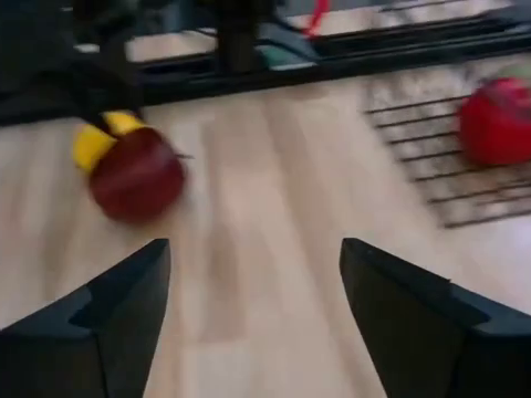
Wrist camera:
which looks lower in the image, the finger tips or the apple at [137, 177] The finger tips.
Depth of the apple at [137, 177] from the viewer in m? 0.26m.
